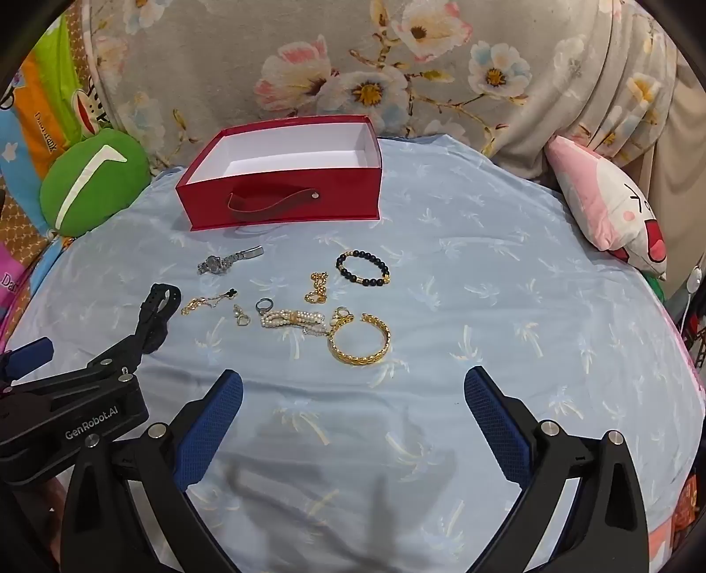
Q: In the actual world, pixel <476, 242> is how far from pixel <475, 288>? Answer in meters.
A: 0.110 m
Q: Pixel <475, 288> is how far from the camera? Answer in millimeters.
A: 323 mm
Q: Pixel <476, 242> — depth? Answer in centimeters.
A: 39.4 cm
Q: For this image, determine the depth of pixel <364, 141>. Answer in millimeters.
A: 536 mm
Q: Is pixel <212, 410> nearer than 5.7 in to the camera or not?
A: yep
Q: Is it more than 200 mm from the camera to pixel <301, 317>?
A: yep
